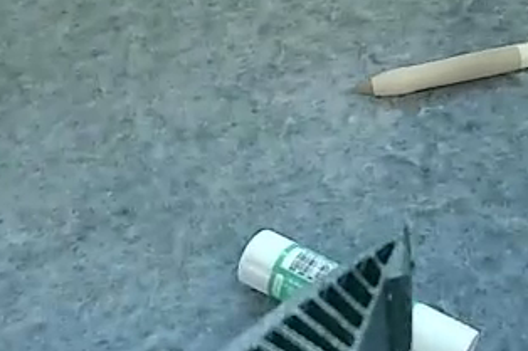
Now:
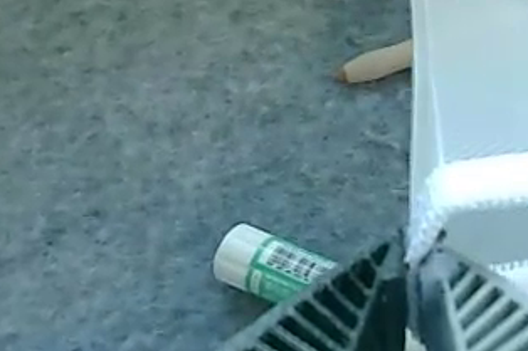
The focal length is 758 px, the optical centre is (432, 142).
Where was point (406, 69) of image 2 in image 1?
[427, 89]
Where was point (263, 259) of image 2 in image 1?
[285, 264]
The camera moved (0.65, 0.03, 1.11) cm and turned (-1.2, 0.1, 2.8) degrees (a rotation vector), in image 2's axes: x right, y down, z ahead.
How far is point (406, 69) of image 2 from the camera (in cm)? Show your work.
In image 1: (427, 89)
Lens distortion: small
Corrected for the turn = (427, 89) rotated by (1.2, -0.1, -2.8) degrees = (423, 73)
Shift in x = 423 - 406 = 17 px
Pixels from centre = 423 - 432 = -9 px
Depth = (focal length · move right - pixels from centre · move ahead) / shift = (758 · 0.65 - (-9) · 1.11) / 17 = (492.7 - (-9.99)) / 17 = 502.69 / 17 = 29.6 cm
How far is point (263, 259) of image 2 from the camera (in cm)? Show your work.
In image 1: (285, 264)
Lens distortion: small
Corrected for the turn = (285, 264) rotated by (1.2, -0.1, -2.8) degrees = (290, 255)
Shift in x = 290 - 263 = 27 px
Pixels from centre = 290 - 432 = -142 px
Depth = (focal length · move right - pixels from centre · move ahead) / shift = (758 · 0.65 - (-142) · 1.11) / 27 = (492.7 - (-157.62)) / 27 = 650.32 / 27 = 24.1 cm
